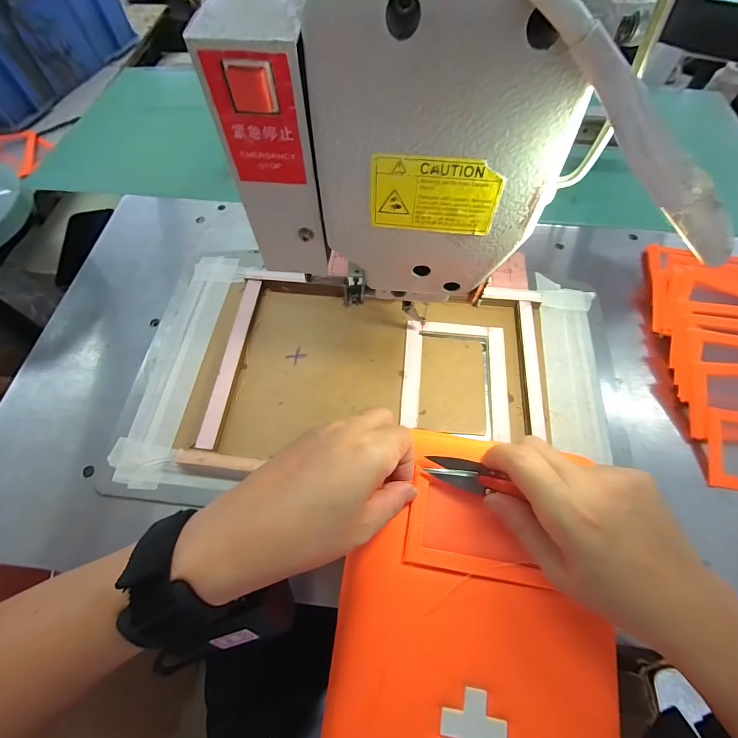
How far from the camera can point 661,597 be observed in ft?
0.603

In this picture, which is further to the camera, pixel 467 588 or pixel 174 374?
pixel 174 374

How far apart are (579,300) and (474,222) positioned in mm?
247

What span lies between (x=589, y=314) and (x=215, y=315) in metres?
0.375

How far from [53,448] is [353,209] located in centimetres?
32.6

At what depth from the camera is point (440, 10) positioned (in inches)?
4.96

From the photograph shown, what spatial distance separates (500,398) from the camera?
328 millimetres

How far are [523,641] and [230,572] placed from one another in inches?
7.41

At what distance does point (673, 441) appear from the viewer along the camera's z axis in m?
0.316

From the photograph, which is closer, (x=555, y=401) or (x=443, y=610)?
(x=443, y=610)

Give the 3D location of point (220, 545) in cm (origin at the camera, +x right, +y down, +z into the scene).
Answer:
(-7.0, 8.4, 17.5)

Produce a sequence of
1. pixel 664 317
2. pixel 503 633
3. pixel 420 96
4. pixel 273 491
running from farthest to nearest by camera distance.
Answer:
pixel 664 317 > pixel 503 633 > pixel 273 491 > pixel 420 96

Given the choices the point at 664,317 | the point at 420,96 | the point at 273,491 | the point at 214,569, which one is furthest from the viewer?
the point at 664,317

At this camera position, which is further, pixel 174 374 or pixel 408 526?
pixel 174 374

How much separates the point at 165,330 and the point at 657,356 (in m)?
0.481

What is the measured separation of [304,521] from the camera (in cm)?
18.6

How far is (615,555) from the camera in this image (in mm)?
191

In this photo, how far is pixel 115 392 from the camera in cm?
33.3

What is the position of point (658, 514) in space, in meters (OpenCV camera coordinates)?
(0.160, 0.080, 0.204)

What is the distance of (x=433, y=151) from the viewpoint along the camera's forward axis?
15.9 cm

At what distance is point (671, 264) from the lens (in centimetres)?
36.9

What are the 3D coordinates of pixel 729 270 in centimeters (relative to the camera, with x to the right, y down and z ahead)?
(36.1, -9.9, 37.0)

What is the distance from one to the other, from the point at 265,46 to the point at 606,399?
1.136 ft
